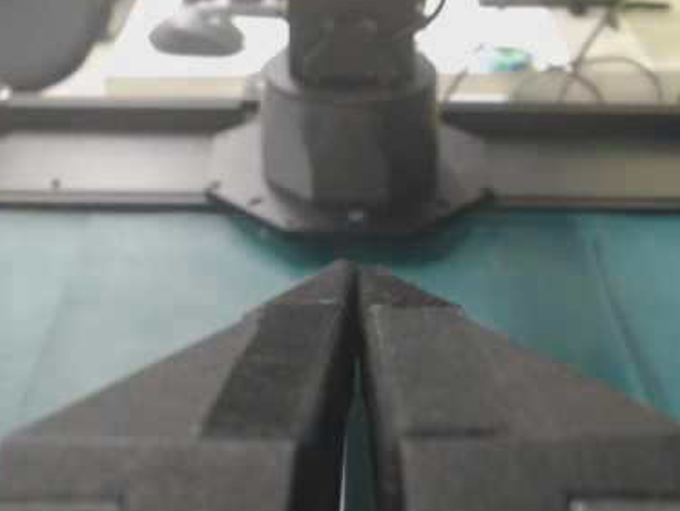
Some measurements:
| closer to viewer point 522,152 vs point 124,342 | Point 124,342 |
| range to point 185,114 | 91.9 cm |
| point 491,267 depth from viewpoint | 72.1 cm |
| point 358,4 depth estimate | 69.7 cm |
